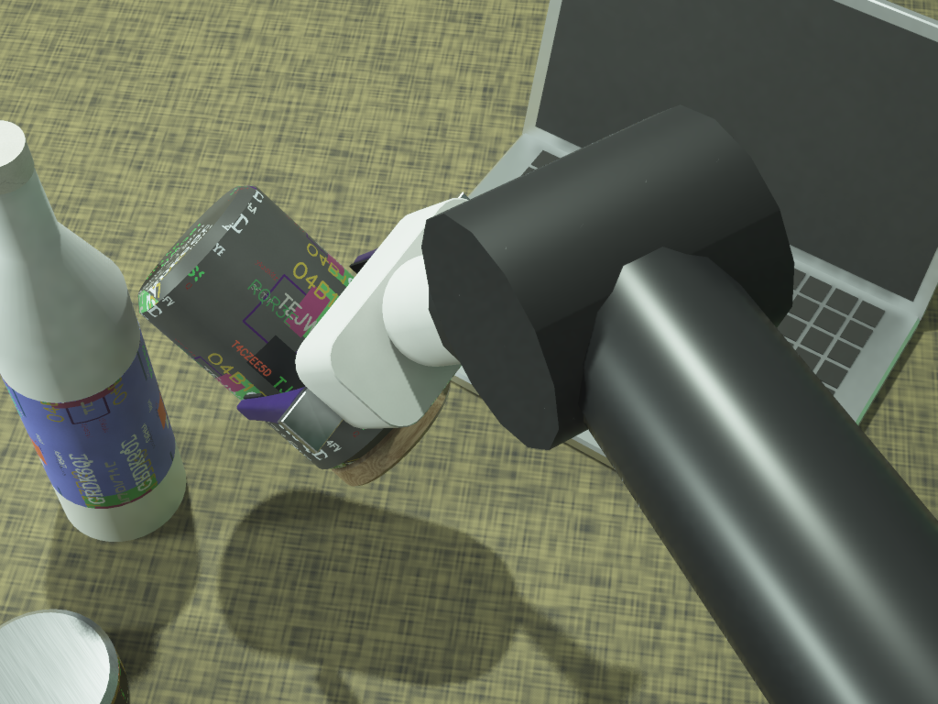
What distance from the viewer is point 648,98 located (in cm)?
98.5

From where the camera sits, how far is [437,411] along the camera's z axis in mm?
743

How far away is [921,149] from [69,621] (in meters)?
0.575

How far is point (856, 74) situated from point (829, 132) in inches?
1.71

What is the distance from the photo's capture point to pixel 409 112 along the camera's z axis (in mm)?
1085

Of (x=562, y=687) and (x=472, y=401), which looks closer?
(x=562, y=687)

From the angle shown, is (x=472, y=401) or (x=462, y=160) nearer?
(x=472, y=401)

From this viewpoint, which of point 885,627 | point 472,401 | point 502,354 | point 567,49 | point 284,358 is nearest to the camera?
point 885,627

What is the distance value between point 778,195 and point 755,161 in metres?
0.027

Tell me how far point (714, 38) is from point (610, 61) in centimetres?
8.0

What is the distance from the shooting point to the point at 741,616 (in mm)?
379

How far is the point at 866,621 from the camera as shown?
0.352 meters

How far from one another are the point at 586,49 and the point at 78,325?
428 mm

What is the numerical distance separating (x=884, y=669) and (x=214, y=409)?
0.644m

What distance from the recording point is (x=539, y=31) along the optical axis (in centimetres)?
113.5

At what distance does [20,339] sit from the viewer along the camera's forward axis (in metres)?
0.721

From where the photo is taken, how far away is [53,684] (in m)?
0.788

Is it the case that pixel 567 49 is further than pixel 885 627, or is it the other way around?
pixel 567 49

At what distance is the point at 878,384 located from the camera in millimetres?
926

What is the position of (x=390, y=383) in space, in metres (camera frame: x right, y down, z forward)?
(-0.032, 0.013, 0.592)

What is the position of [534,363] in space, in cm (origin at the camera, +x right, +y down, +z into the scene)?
(2.0, 0.3, 43.9)

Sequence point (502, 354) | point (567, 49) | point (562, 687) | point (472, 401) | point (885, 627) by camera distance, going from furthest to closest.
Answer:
point (567, 49) > point (472, 401) > point (562, 687) > point (502, 354) > point (885, 627)

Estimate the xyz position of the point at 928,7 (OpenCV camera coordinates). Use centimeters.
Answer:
(36.0, -26.9, 114.8)
